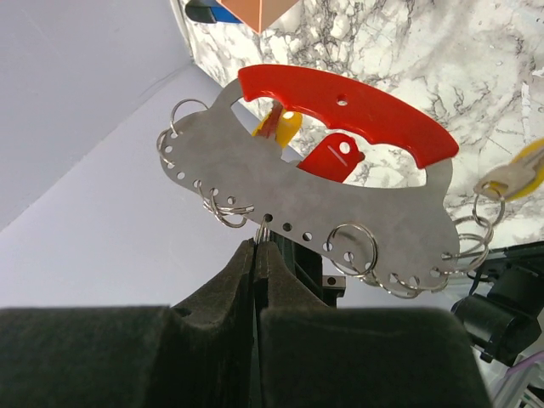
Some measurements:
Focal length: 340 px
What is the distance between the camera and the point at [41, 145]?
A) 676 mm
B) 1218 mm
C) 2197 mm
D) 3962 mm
A
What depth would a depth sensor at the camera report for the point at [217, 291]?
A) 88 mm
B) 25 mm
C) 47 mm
A
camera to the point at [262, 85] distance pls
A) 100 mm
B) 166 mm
B
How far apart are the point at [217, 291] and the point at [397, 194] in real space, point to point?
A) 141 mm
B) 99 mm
B
